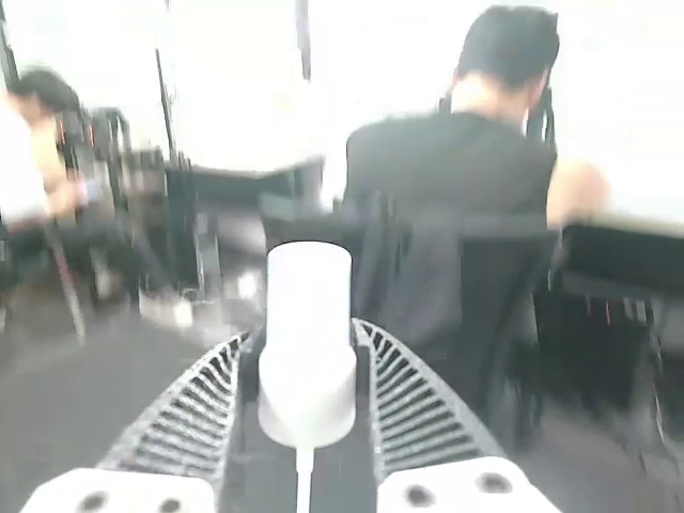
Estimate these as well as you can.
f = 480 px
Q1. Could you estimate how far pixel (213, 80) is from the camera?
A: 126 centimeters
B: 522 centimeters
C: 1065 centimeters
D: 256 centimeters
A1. D

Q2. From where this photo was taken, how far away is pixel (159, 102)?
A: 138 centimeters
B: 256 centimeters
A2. B

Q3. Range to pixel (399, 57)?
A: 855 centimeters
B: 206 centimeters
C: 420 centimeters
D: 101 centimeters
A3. B

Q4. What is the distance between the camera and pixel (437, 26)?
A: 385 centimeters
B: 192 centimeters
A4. B

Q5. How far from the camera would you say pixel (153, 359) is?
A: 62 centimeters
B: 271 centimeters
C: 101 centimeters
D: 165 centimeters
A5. A

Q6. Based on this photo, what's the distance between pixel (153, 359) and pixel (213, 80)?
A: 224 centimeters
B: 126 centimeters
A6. A

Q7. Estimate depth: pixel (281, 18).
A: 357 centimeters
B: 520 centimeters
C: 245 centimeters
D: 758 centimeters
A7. C

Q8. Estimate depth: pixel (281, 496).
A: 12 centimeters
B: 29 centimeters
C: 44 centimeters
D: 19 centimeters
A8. C

